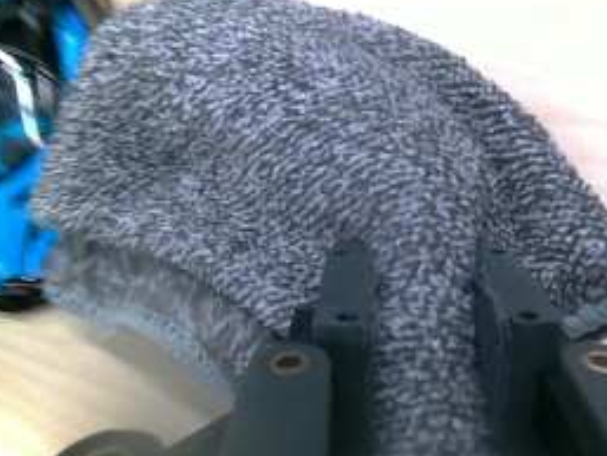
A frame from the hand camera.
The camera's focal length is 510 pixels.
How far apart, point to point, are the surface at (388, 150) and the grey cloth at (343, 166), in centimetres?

0.9 cm.

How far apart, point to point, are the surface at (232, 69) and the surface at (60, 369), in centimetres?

10.3 cm.

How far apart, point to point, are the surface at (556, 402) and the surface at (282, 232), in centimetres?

5.5 cm.

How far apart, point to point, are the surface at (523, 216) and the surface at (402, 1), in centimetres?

13.4 cm.

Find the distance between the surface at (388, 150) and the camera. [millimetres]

96 mm.

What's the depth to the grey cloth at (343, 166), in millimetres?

97 mm.

